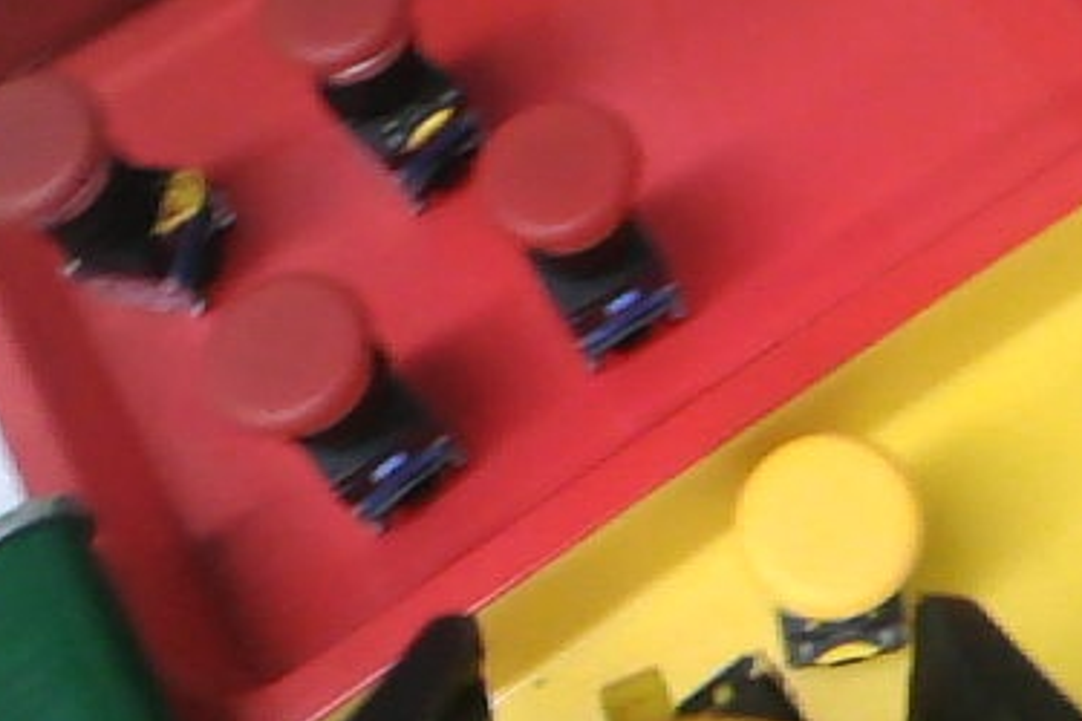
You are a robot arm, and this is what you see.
What does the domed red button @ [561, 168] measure across? I need it in millimetres. Use a full sentence.
To grasp the domed red button @ [561, 168], the gripper must open about 36mm.

Where along the depth axis is the domed red button @ [561, 168], counting from the camera? I need it in millimetres. Use a full sentence.
The estimated depth of the domed red button @ [561, 168] from the camera is 324mm.

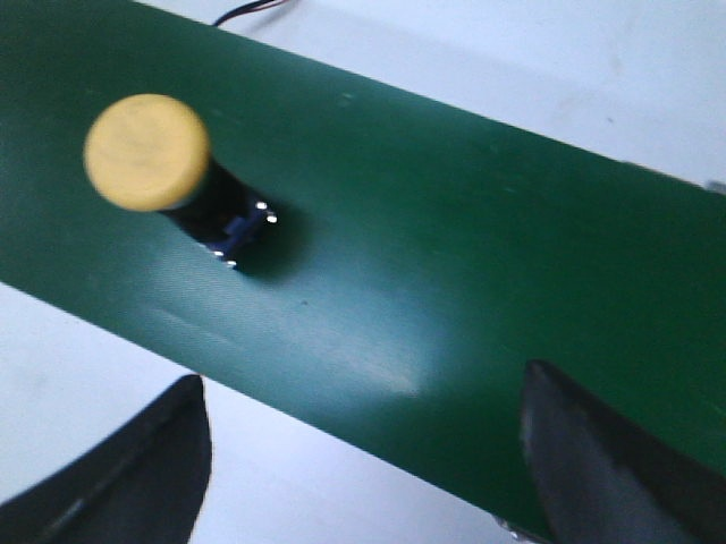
Where along the depth axis is the yellow button @ [148, 144], counting from the camera? I need it in millimetres. Use a full sentence.
The estimated depth of the yellow button @ [148, 144] from the camera is 162mm.

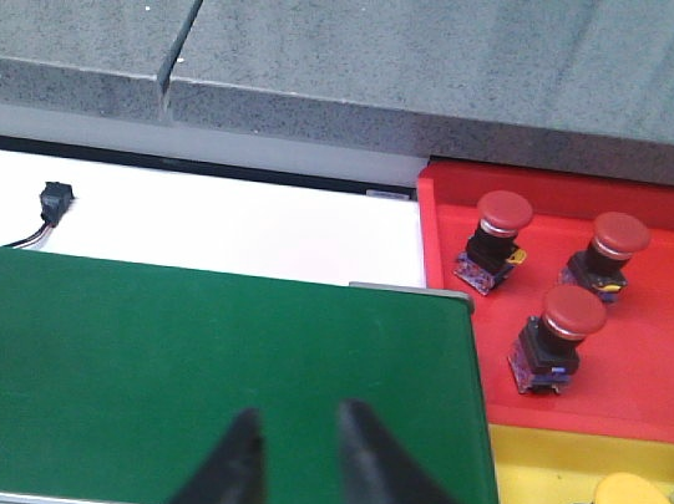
Where along the depth axis is the domed red button @ [505, 210], counting from the camera? I need it in millimetres. Use a full sentence.
The estimated depth of the domed red button @ [505, 210] from the camera is 426mm.

